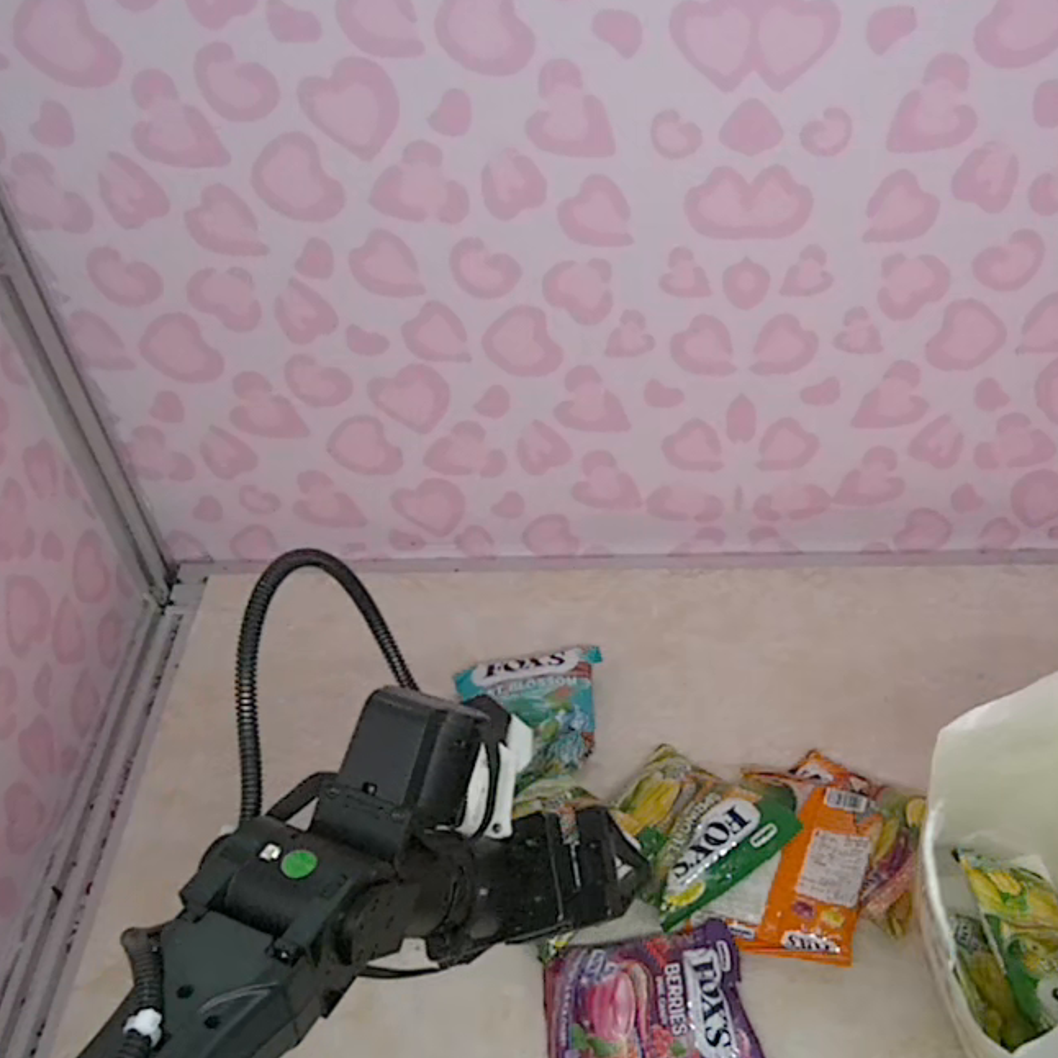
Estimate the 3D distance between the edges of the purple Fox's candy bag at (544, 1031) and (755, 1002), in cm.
15.7
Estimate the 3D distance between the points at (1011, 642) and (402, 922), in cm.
76.9
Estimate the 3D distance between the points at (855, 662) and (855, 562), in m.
0.14
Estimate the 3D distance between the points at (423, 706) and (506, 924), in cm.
15.4
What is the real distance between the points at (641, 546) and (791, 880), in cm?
42.8
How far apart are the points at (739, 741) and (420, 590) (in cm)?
36.6
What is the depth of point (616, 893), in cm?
68.3
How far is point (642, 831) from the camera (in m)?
0.98
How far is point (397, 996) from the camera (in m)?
0.93
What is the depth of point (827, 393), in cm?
111.6
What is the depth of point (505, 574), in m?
1.24
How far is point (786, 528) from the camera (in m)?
1.24
